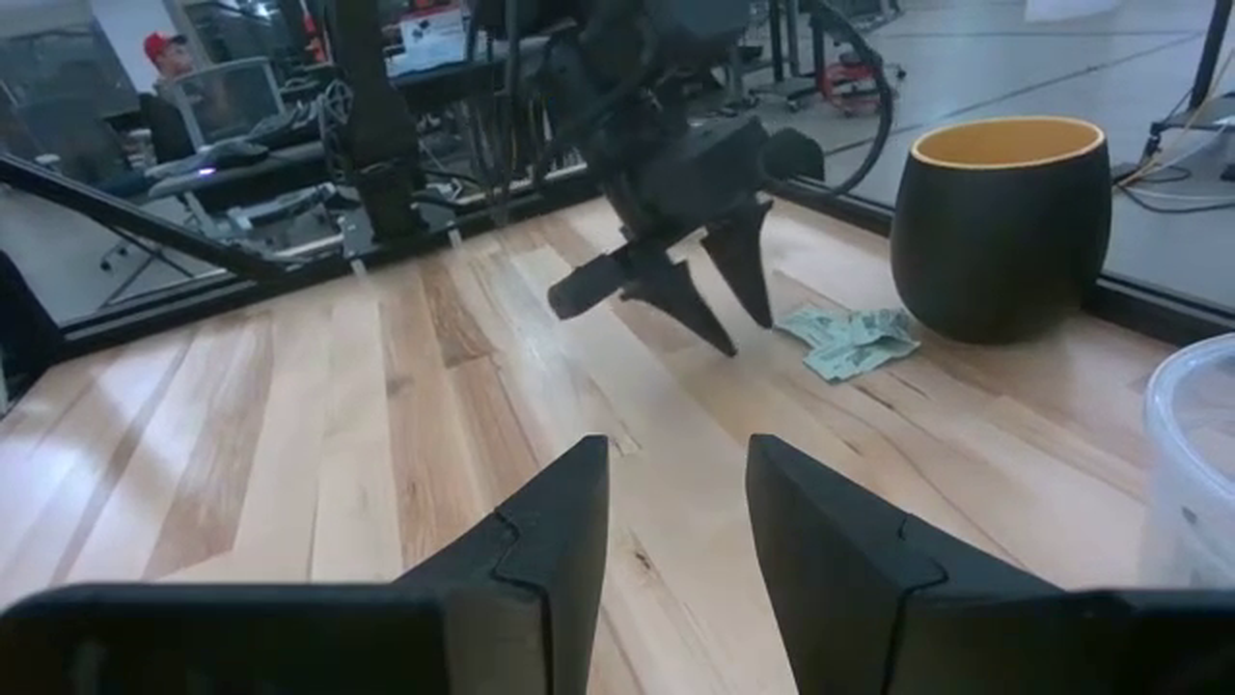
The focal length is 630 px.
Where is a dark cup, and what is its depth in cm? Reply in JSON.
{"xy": [1000, 228], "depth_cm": 30.3}
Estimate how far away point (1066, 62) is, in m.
3.63
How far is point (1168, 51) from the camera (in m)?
3.40
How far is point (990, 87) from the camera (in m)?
3.51
